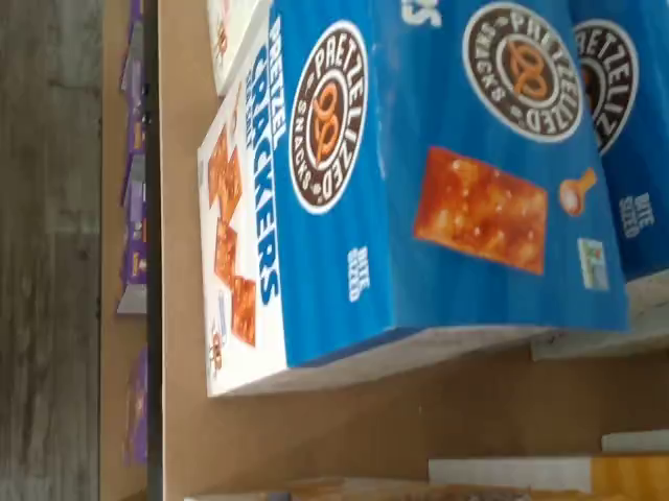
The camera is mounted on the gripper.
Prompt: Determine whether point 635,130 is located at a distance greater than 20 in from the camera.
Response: No

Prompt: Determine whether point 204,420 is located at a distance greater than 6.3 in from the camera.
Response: Yes

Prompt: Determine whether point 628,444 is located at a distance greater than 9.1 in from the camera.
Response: Yes

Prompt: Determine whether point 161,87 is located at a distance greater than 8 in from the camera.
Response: Yes

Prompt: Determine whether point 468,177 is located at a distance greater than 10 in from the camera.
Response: No

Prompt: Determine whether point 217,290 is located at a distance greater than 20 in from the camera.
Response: No

